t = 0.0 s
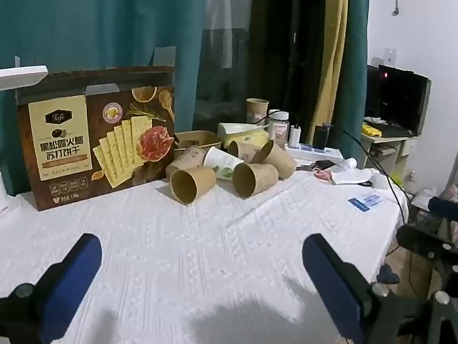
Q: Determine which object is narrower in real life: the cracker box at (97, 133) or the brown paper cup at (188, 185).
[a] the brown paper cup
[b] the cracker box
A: [a] the brown paper cup
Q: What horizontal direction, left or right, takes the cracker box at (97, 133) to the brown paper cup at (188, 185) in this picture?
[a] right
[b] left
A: [a] right
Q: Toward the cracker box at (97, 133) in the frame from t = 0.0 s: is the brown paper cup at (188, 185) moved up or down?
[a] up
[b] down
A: [a] up
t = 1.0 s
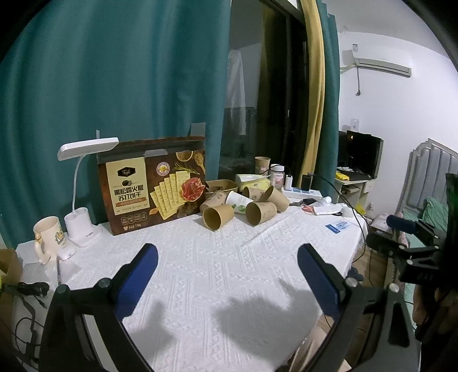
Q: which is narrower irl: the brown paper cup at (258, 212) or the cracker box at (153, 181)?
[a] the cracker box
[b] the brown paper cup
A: [b] the brown paper cup
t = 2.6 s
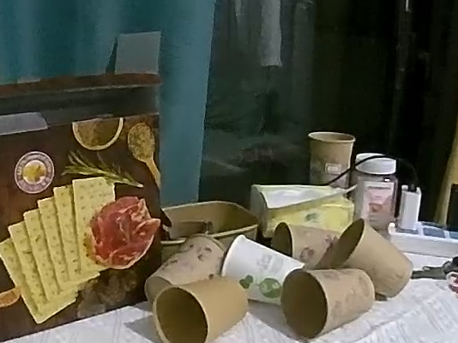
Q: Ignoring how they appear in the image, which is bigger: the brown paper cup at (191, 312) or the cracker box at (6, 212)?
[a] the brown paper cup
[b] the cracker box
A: [b] the cracker box
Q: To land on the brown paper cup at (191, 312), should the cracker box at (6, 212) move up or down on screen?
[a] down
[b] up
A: [a] down
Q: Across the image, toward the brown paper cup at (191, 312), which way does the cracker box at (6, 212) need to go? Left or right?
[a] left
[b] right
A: [b] right
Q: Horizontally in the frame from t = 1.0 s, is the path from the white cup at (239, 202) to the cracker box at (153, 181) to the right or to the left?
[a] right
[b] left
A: [b] left
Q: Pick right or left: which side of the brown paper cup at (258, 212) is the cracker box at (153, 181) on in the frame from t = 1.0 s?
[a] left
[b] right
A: [a] left
